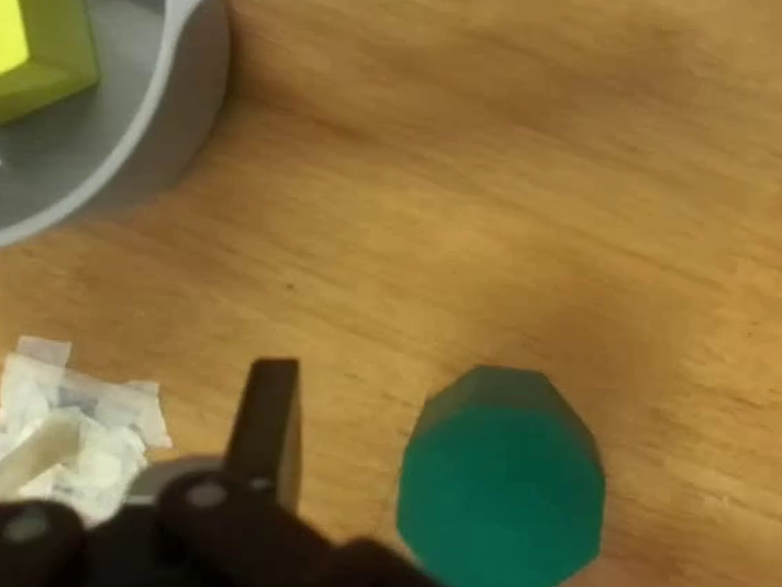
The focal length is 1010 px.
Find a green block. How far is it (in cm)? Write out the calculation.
Pixel: (500, 477)
Edge pixels: (400, 472), (603, 495)
Size in the image = sqrt((603 - 400)**2 + (495 - 472)**2) = 204 px
Actual size ~ 3.7 cm
Distance = focal length * actual size / size in the image = 1010 * 3.7 / 204 = 18.3 cm
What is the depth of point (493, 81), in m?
0.216
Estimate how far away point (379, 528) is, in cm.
22.6
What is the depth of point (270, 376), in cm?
14.7
